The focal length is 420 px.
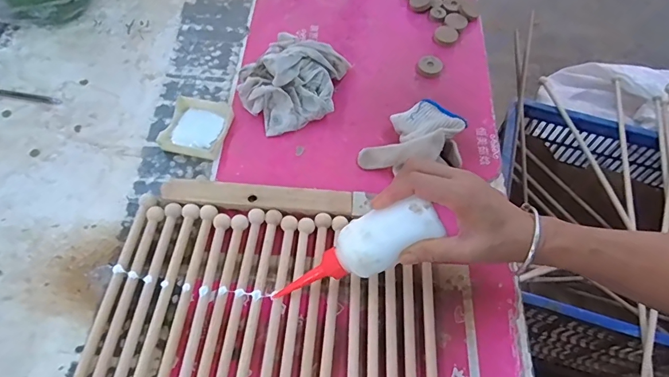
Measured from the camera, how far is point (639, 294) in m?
0.357

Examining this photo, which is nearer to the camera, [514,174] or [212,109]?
[212,109]

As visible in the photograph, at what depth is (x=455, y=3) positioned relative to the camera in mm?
661

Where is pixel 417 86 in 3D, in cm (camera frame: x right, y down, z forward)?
(11.6, -14.0, 58.4)

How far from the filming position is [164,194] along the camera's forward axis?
488 mm

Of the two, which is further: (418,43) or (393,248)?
(418,43)

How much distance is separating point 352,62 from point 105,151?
1.107 feet

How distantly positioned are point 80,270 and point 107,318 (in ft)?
0.214

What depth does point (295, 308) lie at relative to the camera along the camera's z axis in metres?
0.436

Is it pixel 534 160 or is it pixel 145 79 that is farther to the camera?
pixel 534 160

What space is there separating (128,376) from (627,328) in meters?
0.710

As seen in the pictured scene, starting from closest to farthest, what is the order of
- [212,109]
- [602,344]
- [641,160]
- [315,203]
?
1. [315,203]
2. [212,109]
3. [602,344]
4. [641,160]

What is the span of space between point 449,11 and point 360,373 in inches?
21.21

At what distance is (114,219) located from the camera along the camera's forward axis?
19.26 inches

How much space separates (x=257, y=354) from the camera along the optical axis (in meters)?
0.415

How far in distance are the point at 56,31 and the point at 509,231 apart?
25.96 inches

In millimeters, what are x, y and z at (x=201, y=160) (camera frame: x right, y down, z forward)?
(-160, -34, 529)

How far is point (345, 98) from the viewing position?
1.889ft

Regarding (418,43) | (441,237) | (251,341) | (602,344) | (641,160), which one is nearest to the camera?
(441,237)

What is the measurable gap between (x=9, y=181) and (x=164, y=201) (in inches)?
7.28

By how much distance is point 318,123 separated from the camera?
0.557 meters

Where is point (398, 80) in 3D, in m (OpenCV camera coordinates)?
(0.090, -0.149, 0.590)

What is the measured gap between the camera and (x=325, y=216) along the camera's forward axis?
477 mm
